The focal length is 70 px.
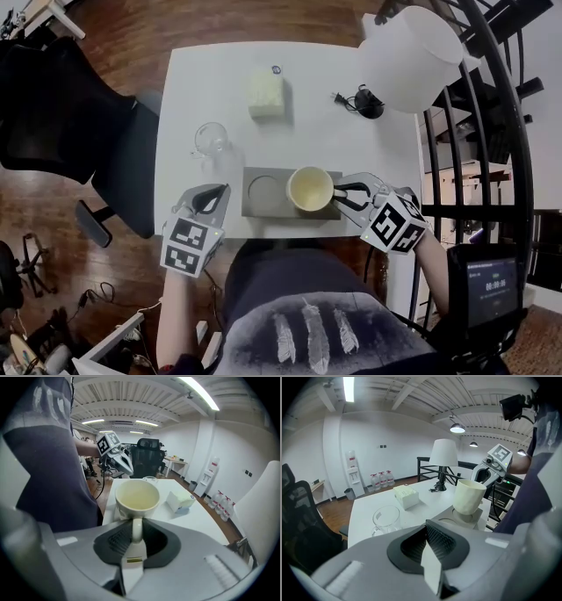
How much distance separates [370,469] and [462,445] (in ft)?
16.906

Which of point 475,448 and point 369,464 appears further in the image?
point 475,448

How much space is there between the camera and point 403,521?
0.271m

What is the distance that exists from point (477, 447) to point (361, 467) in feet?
18.423

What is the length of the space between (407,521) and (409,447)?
2818 millimetres

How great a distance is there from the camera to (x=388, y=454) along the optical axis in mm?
2105

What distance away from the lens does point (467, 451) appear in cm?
346.4

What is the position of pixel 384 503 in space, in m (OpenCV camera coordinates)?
(-0.218, 0.086, 0.367)

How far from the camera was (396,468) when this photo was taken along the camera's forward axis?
8.036ft

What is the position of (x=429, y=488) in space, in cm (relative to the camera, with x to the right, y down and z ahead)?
(6.4, -0.2, 54.9)

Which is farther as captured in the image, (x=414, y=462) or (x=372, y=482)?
(x=414, y=462)

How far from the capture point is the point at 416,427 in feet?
7.318

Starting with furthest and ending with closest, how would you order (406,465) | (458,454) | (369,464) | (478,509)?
(458,454) > (406,465) > (369,464) > (478,509)

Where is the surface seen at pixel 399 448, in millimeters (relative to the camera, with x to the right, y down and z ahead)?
(-846, -1492, 2237)

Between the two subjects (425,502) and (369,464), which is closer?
(425,502)

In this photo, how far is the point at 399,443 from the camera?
217.0cm

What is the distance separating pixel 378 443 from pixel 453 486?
2.576m

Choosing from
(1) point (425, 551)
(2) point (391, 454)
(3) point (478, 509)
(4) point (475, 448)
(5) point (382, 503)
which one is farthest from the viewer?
(4) point (475, 448)

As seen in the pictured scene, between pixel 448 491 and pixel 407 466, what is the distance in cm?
250.0

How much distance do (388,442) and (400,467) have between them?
1.013 m

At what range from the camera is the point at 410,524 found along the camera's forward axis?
261 mm

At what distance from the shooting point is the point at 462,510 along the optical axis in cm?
17.8

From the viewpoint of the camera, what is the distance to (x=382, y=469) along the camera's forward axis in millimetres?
2179
